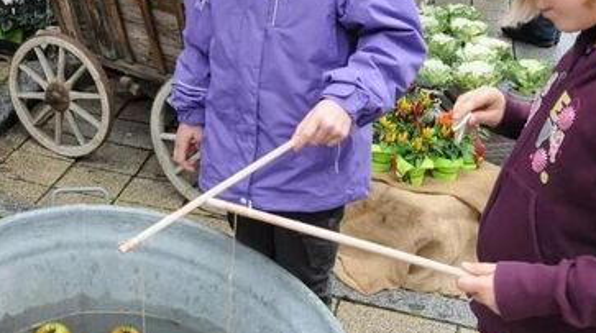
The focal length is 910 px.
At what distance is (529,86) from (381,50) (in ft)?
6.39

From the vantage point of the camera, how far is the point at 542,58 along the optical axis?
5204 mm

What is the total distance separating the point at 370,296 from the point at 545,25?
9.42ft

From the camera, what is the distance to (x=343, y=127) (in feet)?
5.67

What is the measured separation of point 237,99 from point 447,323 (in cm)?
120

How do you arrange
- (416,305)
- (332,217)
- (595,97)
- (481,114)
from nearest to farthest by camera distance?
(595,97) < (481,114) < (332,217) < (416,305)

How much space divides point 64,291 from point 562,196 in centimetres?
93

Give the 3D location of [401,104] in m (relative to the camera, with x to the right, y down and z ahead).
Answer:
(0.37, -0.23, 3.33)

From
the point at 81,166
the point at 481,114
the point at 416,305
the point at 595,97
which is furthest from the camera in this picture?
the point at 81,166

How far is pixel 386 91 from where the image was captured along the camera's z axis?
183 cm

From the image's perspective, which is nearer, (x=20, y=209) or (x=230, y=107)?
(x=230, y=107)

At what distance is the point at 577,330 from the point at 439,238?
151 centimetres

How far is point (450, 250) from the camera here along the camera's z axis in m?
3.09

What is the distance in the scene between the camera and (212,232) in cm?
166

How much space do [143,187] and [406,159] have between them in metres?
1.02

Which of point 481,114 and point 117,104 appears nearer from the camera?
point 481,114

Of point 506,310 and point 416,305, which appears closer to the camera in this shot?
point 506,310

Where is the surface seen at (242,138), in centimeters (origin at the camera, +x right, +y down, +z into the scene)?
(-13, -6, 206)

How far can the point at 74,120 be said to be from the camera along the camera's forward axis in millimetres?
3664

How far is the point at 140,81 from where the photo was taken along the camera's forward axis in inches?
143

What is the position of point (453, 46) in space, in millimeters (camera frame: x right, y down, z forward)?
(660, -511, 3909)

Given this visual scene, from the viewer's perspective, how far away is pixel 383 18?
186 cm

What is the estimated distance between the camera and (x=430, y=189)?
3111 mm
